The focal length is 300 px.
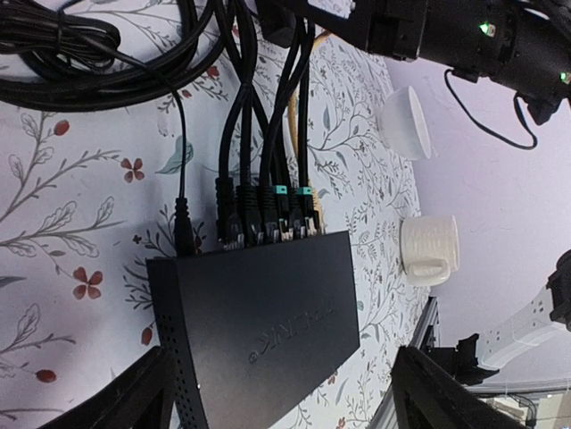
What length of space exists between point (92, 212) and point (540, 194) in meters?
0.755

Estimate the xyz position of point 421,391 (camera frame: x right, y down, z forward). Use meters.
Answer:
(0.039, 0.051, 0.069)

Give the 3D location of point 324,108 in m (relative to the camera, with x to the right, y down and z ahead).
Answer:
(0.042, -0.104, 0.297)

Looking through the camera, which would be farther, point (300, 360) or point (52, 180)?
point (300, 360)

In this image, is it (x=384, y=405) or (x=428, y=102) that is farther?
(x=428, y=102)

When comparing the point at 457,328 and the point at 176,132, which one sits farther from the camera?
the point at 457,328

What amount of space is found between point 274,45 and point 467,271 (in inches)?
25.80

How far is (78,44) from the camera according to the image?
0.314 feet

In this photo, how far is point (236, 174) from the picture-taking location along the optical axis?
18.2cm

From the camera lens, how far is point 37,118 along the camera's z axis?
0.091 meters

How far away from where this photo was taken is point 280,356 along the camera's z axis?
0.503 ft

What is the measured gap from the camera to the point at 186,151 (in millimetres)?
153

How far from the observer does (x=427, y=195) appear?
654 millimetres

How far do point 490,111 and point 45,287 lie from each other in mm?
752

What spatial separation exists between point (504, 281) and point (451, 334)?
0.197 metres

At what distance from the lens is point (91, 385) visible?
93mm

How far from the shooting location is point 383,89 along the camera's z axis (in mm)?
521
